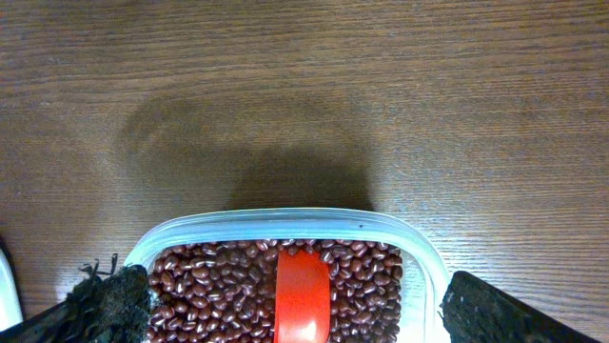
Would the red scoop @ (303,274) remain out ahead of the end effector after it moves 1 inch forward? yes
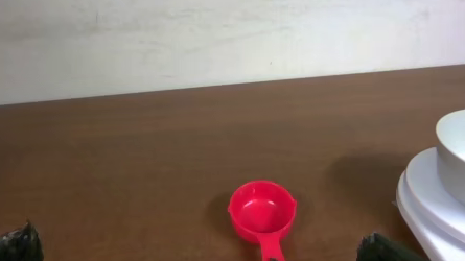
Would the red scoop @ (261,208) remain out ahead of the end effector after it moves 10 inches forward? no
